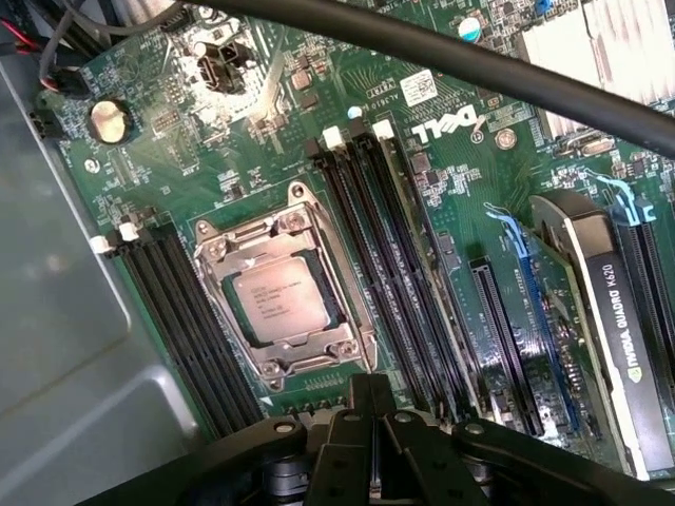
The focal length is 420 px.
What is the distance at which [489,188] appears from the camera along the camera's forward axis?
0.583 feet

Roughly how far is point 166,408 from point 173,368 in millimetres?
24

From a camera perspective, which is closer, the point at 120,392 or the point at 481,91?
the point at 481,91

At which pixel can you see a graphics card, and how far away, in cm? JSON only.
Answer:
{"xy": [617, 337], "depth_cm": 11.5}

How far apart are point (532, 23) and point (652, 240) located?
9.6cm

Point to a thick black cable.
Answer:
[443, 58]

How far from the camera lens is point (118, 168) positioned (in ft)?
0.712

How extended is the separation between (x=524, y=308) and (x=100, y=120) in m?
0.225

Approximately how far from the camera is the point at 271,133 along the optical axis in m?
0.192

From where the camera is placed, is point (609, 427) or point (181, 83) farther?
point (181, 83)

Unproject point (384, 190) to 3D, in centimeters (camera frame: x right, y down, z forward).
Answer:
(2.1, -3.0, 18.3)

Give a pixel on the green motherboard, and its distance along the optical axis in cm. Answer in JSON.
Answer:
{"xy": [264, 127], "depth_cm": 19.2}

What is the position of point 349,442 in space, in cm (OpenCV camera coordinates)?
(0.3, 4.2, 9.3)

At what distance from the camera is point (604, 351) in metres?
0.117

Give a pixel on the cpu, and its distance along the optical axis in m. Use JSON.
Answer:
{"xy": [275, 297], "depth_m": 0.207}

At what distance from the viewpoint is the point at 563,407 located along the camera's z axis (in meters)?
0.198

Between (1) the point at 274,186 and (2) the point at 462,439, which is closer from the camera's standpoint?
(2) the point at 462,439

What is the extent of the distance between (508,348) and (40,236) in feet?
0.756

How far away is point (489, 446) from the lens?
93mm

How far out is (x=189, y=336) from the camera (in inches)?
9.22

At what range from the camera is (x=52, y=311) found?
195 millimetres
